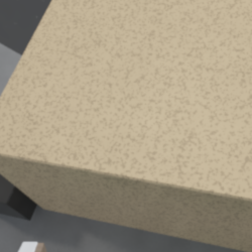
Straight-line distance, point column 142, row 44 to the box near column 213, row 118, in centimeters? Just the number.
=> 5.9
depth from camera for the box near column 213, row 118
(Unit: centimeters) Just the number.
=> 15.6
For this image, determine the depth of point column 46, row 57. (Unit: centimeters) Just the number.
=> 19.7
Which has the larger depth value, point column 132, row 228 or point column 65, row 94?
=> point column 132, row 228
At what distance from the camera does point column 81, row 51 appear, in centimeters? Just the number.
=> 19.4
How far away does point column 142, row 44 sit from the point where this was shot, in centimeters? Just the number.
=> 18.8
Is point column 155, row 15 out past 30 cm from the camera?
=> No.
